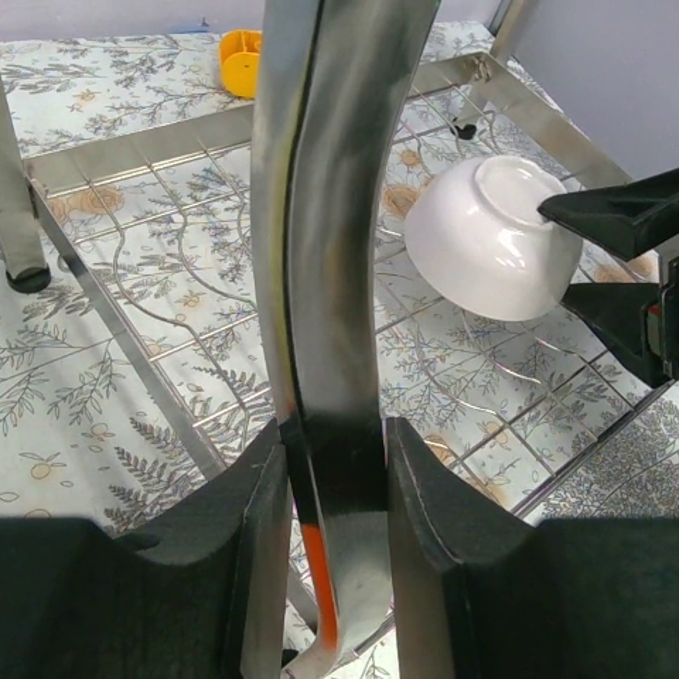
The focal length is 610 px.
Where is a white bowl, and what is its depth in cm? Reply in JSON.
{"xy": [492, 255], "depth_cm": 34.0}
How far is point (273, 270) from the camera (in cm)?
9.6
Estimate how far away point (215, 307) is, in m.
0.377
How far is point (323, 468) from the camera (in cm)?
12.1
